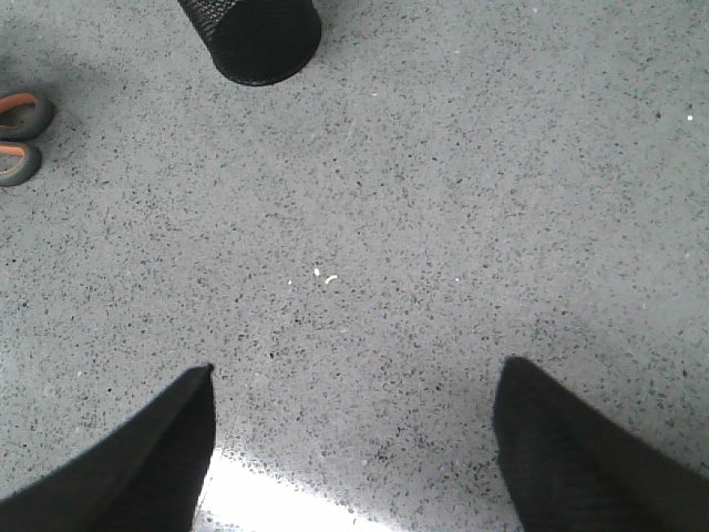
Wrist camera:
### In the approach direction, what's the distance between the fingertips and the scissors (centimetres)?
About 31.2 cm.

### What translation, sideways and vertical only, points the jaws at the scissors (centimetres)?
23.0 cm left; 2.2 cm up.

